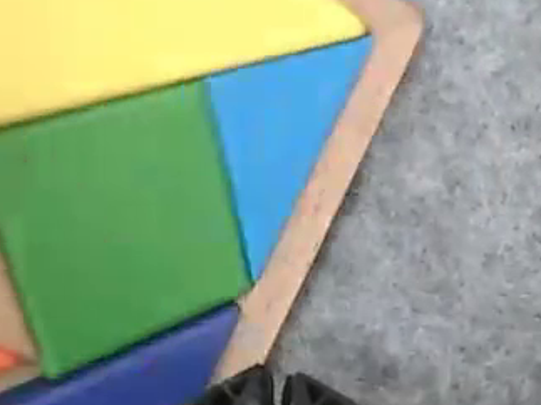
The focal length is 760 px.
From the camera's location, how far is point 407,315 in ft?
0.46

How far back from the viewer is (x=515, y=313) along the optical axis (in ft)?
0.45

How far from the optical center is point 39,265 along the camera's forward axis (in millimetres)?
122

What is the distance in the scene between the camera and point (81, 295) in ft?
0.41

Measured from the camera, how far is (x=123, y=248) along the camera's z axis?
128 mm

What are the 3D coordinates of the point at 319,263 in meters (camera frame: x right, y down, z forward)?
(0.009, 0.011, 0.141)

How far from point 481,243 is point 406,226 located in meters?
0.01

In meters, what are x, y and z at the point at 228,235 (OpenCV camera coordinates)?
(-0.007, 0.006, 0.136)

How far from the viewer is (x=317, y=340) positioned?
0.455 ft

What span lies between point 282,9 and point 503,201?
5.4 cm

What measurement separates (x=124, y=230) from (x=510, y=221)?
0.232ft

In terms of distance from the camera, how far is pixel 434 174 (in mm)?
143

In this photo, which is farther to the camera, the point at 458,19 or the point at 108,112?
the point at 458,19

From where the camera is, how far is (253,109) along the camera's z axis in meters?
0.14

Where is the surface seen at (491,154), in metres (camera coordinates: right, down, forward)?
(0.042, -0.009, 0.144)

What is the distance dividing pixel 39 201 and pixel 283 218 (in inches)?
1.71

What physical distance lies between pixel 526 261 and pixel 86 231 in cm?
8.0

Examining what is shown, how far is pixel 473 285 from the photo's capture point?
0.458 feet
